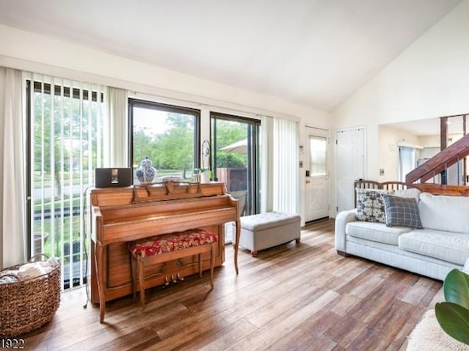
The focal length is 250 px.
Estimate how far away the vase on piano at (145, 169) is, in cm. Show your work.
Opposite edges: (146, 156), (146, 182)
Physical size ≈ 27.0 cm
Size in the image = 182 − 156 = 26 px
Distance = focal length × physical size ÷ size in the image = 250 × 27.0 ÷ 26 = 259.6 cm
